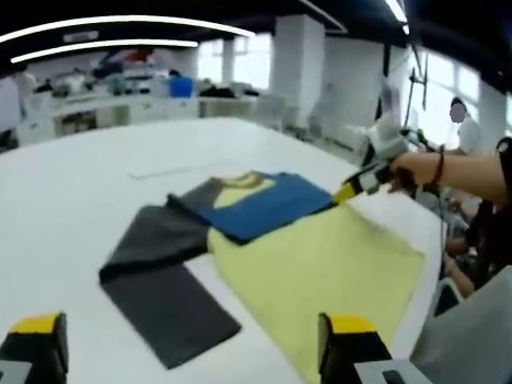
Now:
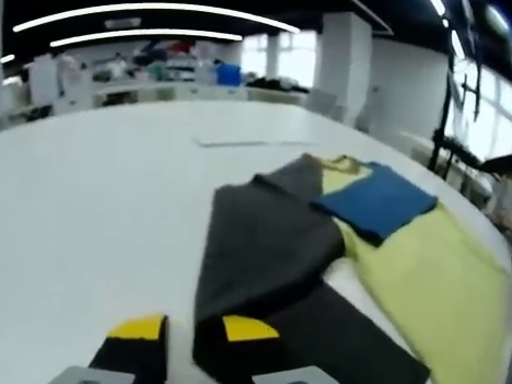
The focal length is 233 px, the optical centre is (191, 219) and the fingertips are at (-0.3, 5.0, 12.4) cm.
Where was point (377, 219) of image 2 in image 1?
[251, 224]
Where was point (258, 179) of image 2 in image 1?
[171, 199]
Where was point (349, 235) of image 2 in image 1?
[215, 238]
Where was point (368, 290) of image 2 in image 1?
[220, 272]
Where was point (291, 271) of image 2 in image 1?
[147, 257]
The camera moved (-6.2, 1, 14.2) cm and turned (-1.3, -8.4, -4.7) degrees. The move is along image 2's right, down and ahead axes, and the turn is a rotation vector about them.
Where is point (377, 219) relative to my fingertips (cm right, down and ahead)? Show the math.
Same point in image 1: (251, 224)
Lens distortion: too large to triangulate
Estimated depth ≈ 19.9 cm
Right of the camera ≈ 21.0 cm
Down from the camera ≈ 0.0 cm
From the fingertips = (right, down, depth) - fingertips = (21.0, 0.0, 19.9) - (-0.3, 5.0, 12.4) = (21.3, -5.0, 7.5) cm
Between the fingers? no
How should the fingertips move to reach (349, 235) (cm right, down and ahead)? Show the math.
Same point in image 1: (215, 238)
Lens distortion: too large to triangulate
Estimated depth ≈ 17.7 cm
Right of the camera ≈ 14.5 cm
Down from the camera ≈ 1.5 cm
From the fingertips = (right, down, depth) - fingertips = (14.5, 1.5, 17.7) - (-0.3, 5.0, 12.4) = (14.8, -3.5, 5.3) cm
Between the fingers? no
